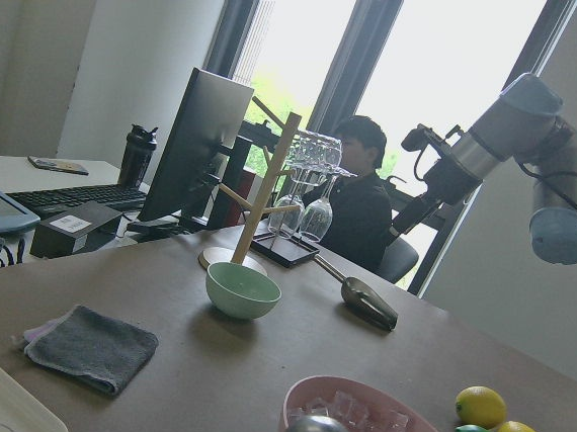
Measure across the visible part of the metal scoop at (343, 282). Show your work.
Actual span ≈ 24.2 cm
Edge pixels: (314, 256), (394, 327)
Span in the image = sqrt((394 - 314)^2 + (327 - 256)^2) = 107 px
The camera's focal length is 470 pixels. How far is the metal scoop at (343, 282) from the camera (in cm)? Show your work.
Depth = focal length * actual span / span in the image = 470 * 24.2 / 107 = 106.3 cm
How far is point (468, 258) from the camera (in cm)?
229.4
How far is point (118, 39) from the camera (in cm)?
224.9
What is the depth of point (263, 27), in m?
3.024
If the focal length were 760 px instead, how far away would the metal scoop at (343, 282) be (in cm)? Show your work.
Depth = focal length * actual span / span in the image = 760 * 24.2 / 107 = 171.9 cm
